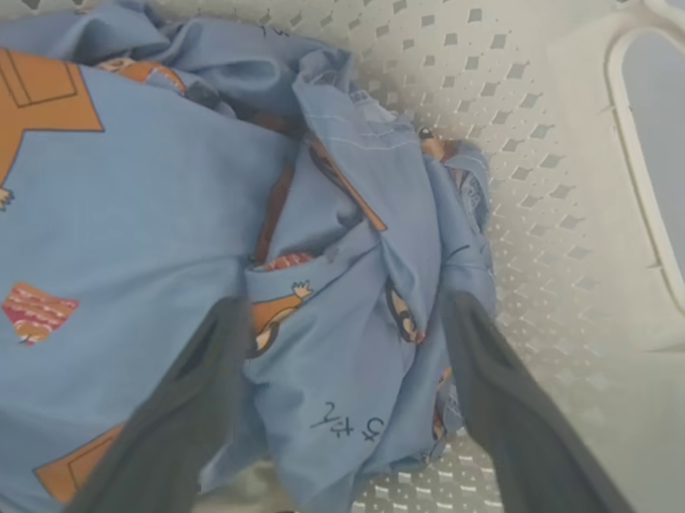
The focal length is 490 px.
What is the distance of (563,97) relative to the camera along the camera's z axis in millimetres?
183

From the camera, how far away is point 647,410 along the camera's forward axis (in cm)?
18.5

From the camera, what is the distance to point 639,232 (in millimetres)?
180

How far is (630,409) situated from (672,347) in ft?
0.100

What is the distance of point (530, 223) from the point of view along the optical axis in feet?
0.723

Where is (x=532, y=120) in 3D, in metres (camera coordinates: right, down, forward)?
(0.079, -0.057, 0.198)

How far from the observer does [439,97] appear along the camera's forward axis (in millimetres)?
215

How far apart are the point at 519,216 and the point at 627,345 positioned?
70 millimetres

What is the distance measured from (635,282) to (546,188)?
52mm

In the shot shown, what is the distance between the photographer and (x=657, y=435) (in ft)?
0.591

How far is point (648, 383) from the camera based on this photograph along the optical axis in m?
0.186

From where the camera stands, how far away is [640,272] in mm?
183

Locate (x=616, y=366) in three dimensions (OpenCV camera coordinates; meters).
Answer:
(0.111, 0.045, 0.197)

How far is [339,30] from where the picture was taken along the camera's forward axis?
19.4 centimetres

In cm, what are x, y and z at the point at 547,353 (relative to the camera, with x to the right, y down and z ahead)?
(9.3, 4.5, 22.5)
